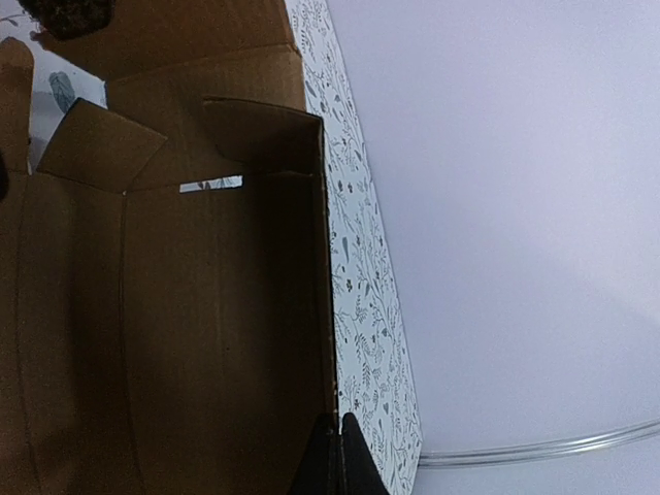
is the camera less than 43 centimeters away from the pale side wall at pixel (516,206)
A. No B. Yes
Answer: A.
How far off is pixel (531,262) from whoever took this picture?
A. 100.9 centimeters B. 17.1 centimeters C. 30.9 centimeters D. 55.8 centimeters
Answer: D.
dist pixel (518,259) to pixel (257,57)?
A. 58.0 centimeters B. 118.5 centimeters C. 28.4 centimeters D. 242.1 centimeters
Answer: A.
How far is pixel (232,101) from the pale side wall at pixel (516,206)?
A. 5.9 centimeters B. 55.7 centimeters C. 12.5 centimeters D. 26.3 centimeters
Answer: B.
Not the pixel distance, the real one: how far is pixel (36,279) from pixel (46,79)?
A. 8.9 centimeters B. 6.1 centimeters
Answer: A.
